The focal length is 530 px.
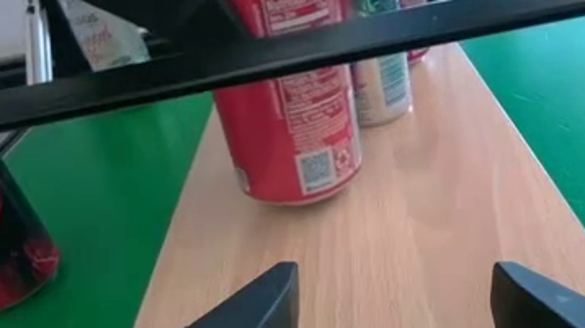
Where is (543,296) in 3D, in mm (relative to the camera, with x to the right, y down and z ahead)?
(41, 21, 80)

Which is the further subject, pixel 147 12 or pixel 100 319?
pixel 100 319

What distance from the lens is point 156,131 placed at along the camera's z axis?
518mm

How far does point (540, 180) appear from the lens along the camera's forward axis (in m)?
0.249

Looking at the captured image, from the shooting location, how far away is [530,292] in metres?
0.082

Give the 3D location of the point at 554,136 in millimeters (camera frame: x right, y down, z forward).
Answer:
(188, -20, 360)

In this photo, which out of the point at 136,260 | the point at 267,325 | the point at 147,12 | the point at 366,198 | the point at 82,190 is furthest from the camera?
the point at 82,190

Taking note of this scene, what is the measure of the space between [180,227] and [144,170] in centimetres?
18.5

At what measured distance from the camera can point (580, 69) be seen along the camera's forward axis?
44.1 cm

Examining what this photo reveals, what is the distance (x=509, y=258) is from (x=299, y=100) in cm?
11.6

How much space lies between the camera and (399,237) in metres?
0.241

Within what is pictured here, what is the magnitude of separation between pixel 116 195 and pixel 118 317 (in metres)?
0.142

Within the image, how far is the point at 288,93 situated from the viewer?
0.244 meters

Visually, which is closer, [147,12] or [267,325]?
[267,325]

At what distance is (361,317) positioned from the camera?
0.674 ft

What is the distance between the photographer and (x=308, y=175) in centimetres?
26.4

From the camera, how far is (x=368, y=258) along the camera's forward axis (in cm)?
23.4

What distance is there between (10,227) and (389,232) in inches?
8.88

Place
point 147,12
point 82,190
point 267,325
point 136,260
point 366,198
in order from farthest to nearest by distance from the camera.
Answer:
point 82,190 → point 136,260 → point 366,198 → point 147,12 → point 267,325

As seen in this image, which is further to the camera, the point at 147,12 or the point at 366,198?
the point at 366,198

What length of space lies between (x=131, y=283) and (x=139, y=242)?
0.135 ft

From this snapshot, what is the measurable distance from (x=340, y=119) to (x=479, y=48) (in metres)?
0.319

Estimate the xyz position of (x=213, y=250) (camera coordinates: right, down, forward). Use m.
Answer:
(-0.038, 0.043, 0.264)
